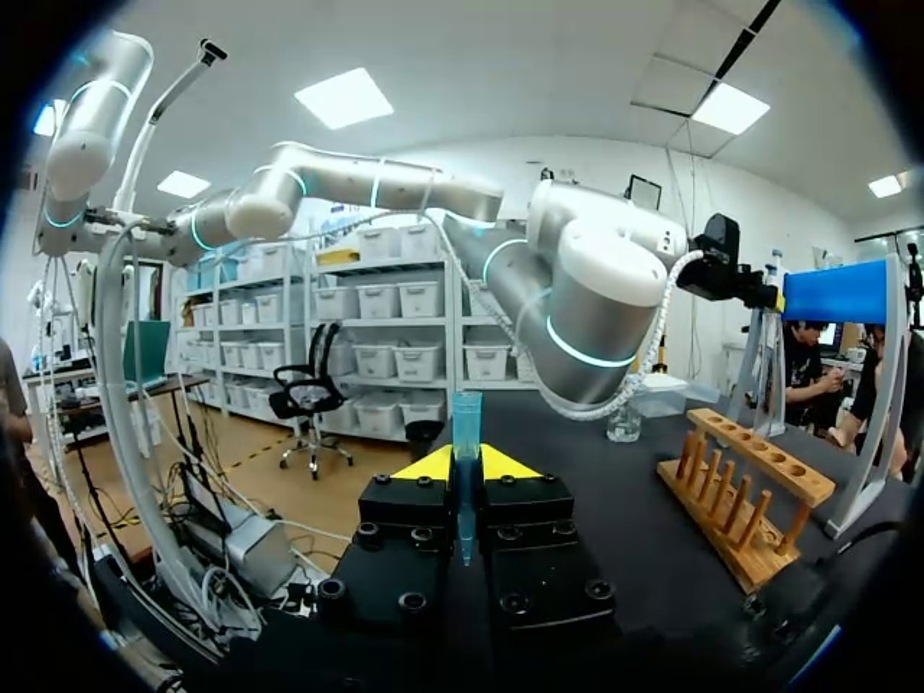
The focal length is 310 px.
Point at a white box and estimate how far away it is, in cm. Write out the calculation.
Pixel: (422, 296)
Opposite edges: (419, 281), (421, 316)
Apparent size = √((421 - 419)² + (316 - 281)²) = 35 px
Real size ≈ 23.1 cm
Distance from the camera = focal length × real size / apparent size = 310 × 23.1 / 35 = 204.6 cm
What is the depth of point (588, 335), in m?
0.26
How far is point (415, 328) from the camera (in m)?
2.34
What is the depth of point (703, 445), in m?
0.23
